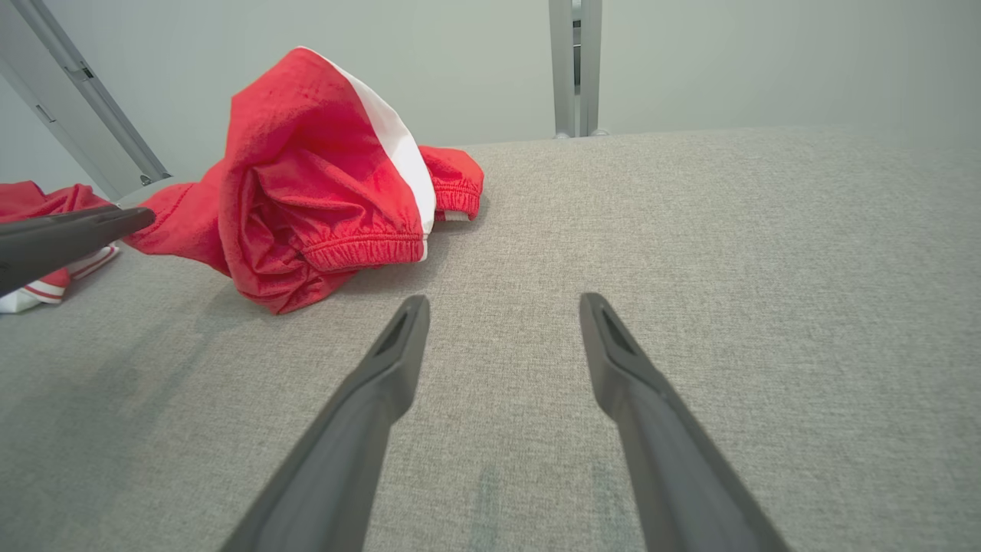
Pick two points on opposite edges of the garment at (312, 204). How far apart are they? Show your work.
Real size ≈ 14.2 cm
Endpoints: (249, 297), (383, 101)
Size in pixels = √((383 − 249)² + (297 − 101)²) = 237 px
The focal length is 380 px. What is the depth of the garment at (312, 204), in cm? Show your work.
Distance = focal length × real size / size in pixels = 380 × 14.2 / 237 = 22.8 cm
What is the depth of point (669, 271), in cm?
22.6
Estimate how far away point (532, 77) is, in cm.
64.3
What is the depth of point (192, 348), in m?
0.24
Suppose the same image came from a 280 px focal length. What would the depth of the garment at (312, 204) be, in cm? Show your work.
Distance = focal length × real size / size in pixels = 280 × 14.2 / 237 = 16.8 cm
